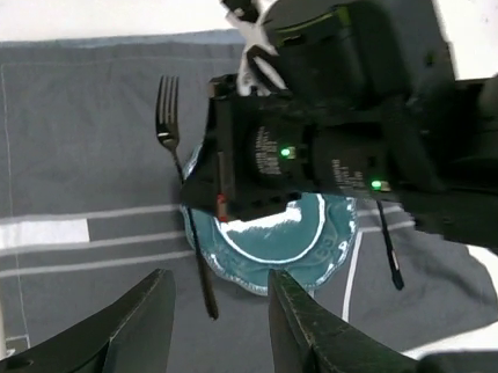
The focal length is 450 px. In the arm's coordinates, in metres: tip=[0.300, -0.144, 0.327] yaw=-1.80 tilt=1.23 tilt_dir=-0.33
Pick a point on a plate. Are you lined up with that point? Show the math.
Plate: at (298, 239)
Where the gripper would land if lowered vertically: (147, 345)
Offset right in the picture ≈ 0.159 m
Offset up in the picture ≈ 0.116 m
Picture right, in the arm's axes = (cos(yaw), sin(yaw)) = (cos(-1.80), sin(-1.80)) = (-0.227, -0.974)
Picture up, in the arm's axes = (-sin(yaw), cos(yaw)) = (0.974, -0.227)
Move = offset right · picture right + offset up · picture up = 0.159 · (-0.227, -0.974) + 0.116 · (0.974, -0.227) = (0.077, -0.181) m
Target = tip + move = (0.300, -0.144) + (0.077, -0.181) = (0.377, -0.325) m
Length of the move = √(0.077² + (-0.181)²) = 0.197 m
Lined up (within 0.02 m)? 0.197 ≥ 0.02, so no
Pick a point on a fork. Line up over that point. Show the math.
Fork: at (173, 134)
Where the gripper would land if lowered vertically: (147, 345)
Offset right in the picture ≈ 0.004 m
Offset up in the picture ≈ 0.166 m
Picture right, in the arm's axes = (cos(yaw), sin(yaw)) = (cos(-1.80), sin(-1.80)) = (-0.227, -0.974)
Picture up, in the arm's axes = (-sin(yaw), cos(yaw)) = (0.974, -0.227)
Move = offset right · picture right + offset up · picture up = 0.004 · (-0.227, -0.974) + 0.166 · (0.974, -0.227) = (0.161, -0.042) m
Target = tip + move = (0.300, -0.144) + (0.161, -0.042) = (0.461, -0.186) m
Length of the move = √(0.161² + (-0.042)²) = 0.166 m
Lined up to begin with (within 0.02 m)? 0.166 ≥ 0.02, so no
